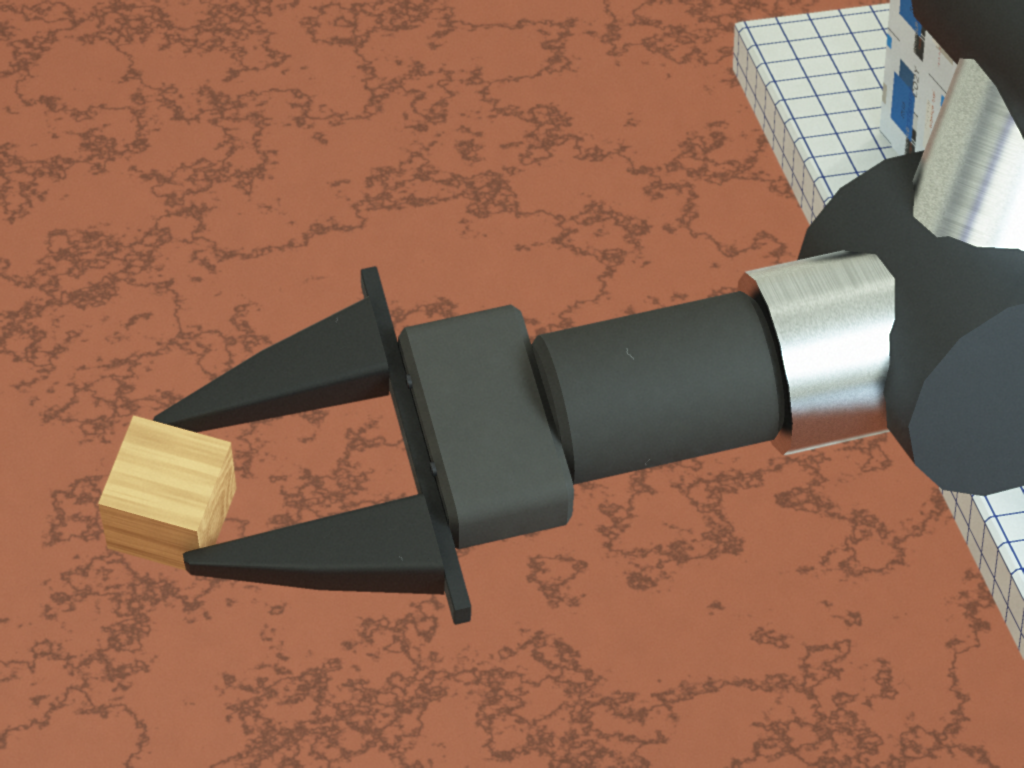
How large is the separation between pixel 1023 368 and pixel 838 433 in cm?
6.6

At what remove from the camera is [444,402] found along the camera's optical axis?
1094 millimetres

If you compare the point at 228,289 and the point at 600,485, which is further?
the point at 228,289

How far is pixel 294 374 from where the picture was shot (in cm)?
110.4

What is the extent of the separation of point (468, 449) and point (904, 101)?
45.4 cm

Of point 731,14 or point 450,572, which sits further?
point 731,14

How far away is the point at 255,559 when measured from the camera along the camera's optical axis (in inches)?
42.27

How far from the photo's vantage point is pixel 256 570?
1.074 m

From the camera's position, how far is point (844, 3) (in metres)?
3.165

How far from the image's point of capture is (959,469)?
3.632 ft

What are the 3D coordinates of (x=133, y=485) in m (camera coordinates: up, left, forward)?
(-0.033, 0.124, 1.074)

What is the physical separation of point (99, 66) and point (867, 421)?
6.781ft

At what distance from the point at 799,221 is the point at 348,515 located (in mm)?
1847

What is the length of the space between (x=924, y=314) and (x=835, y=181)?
398 millimetres

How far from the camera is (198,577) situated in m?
2.534

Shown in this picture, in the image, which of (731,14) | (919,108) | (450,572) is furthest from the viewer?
(731,14)

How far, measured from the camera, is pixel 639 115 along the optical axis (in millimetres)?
3019

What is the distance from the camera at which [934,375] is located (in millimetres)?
1075

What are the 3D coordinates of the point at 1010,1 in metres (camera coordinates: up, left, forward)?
(0.126, -0.164, 1.081)

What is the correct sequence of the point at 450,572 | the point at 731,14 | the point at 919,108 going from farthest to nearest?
the point at 731,14 → the point at 919,108 → the point at 450,572

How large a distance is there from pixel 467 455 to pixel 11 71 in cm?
207.0

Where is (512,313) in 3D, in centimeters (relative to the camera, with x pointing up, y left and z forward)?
(2.4, 0.0, 111.1)

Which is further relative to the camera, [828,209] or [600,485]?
[600,485]
